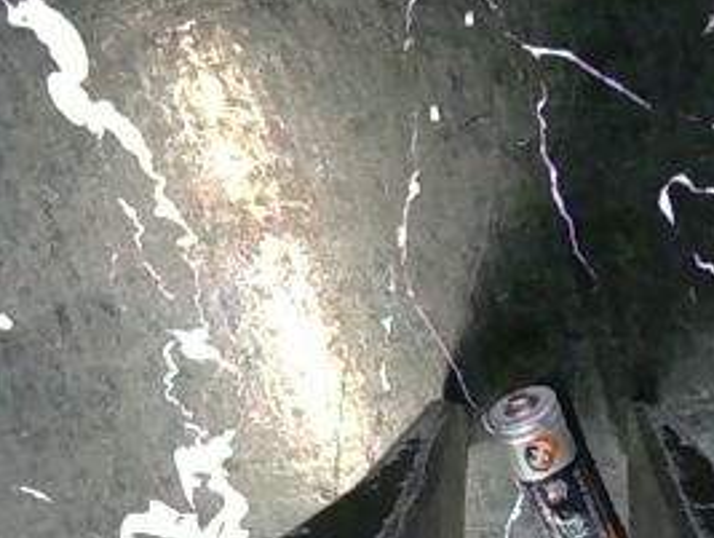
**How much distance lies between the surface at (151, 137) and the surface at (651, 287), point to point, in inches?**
2.7

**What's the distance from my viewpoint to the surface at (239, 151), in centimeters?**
14.4

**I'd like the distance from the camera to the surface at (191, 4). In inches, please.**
5.4

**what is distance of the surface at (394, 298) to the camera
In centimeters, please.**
14.7

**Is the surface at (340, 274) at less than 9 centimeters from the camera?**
No.

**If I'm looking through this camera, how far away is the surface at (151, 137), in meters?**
0.146

